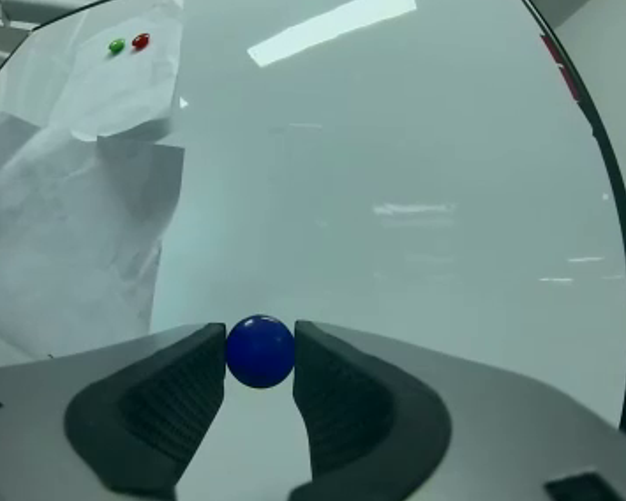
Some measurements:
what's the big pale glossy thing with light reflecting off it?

looks like a whiteboard

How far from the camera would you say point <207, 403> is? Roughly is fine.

10 centimeters

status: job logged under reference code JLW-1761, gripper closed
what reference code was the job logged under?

the job was logged under JLW-1761.

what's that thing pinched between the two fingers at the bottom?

a round, shiny blue magnet or ball

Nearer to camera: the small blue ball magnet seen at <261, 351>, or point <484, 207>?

the small blue ball magnet seen at <261, 351>

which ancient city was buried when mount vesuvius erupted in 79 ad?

pompeii was buried by the eruption, along with nearby towns like herculaneum.

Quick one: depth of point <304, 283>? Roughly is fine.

18 centimeters

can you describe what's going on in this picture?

a gripper is holding a small round blue object in front of a glossy whiteboard. on the left there are sheets of paper, with a green and a red round piece near the top. a bright light is reflected in the board.

